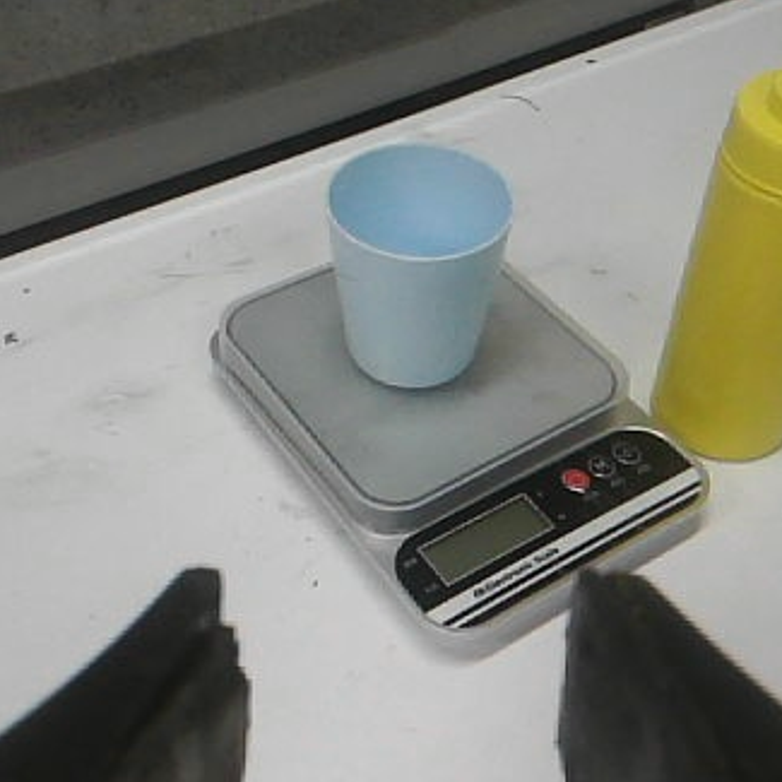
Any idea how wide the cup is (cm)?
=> That'd be about 6.4 centimetres.
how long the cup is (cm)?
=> 10.0 centimetres.
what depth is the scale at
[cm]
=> Looks like 49.0 centimetres.
